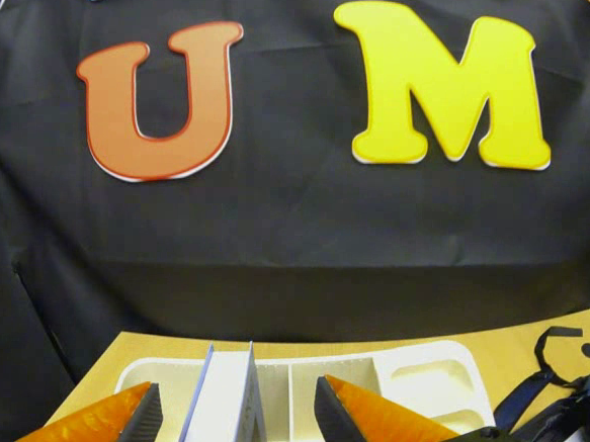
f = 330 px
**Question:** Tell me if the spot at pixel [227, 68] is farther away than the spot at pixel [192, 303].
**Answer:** no

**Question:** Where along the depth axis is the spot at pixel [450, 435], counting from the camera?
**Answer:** 7.7 centimeters

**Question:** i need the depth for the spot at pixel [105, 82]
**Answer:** 41.5 centimeters

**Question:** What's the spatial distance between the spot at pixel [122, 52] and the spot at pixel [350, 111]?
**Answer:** 37.8 centimeters

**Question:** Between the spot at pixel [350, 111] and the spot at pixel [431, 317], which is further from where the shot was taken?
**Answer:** the spot at pixel [431, 317]

